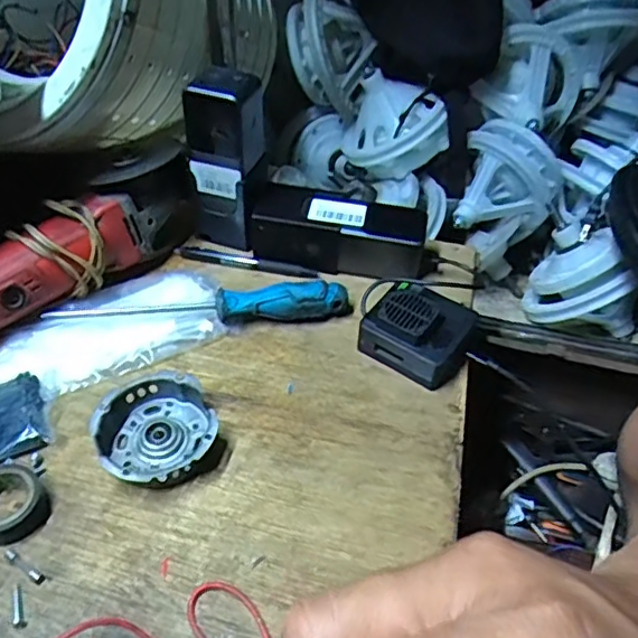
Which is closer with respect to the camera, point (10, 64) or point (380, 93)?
point (10, 64)

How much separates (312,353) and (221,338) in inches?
3.10

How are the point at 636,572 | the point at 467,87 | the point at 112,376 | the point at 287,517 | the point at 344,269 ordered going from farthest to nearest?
the point at 467,87 → the point at 344,269 → the point at 112,376 → the point at 287,517 → the point at 636,572

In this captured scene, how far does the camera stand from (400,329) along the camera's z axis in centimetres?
49.8

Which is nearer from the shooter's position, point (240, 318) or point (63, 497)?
point (63, 497)

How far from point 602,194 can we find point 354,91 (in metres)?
0.309

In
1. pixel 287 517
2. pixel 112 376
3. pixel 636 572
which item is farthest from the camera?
pixel 112 376

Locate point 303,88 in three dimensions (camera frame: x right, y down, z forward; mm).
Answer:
(-18, -281, 782)

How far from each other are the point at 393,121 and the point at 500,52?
0.459 ft

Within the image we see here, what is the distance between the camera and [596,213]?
703 mm

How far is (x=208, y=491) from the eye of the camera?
44.9cm

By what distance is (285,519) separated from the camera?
43.7 centimetres

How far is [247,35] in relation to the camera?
0.642 metres

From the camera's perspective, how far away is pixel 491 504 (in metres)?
0.712

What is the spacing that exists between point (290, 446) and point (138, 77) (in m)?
0.325

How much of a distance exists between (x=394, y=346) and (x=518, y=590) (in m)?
0.355

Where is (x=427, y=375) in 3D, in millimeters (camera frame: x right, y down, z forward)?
(85, 45, 506)

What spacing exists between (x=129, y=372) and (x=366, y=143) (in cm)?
40.4

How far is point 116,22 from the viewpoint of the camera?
46.0 centimetres

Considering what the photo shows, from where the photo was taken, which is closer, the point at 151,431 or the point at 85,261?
the point at 151,431

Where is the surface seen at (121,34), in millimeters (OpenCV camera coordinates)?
(-144, -207, 466)

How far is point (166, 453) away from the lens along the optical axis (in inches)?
18.01

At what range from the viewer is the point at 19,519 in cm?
41.8
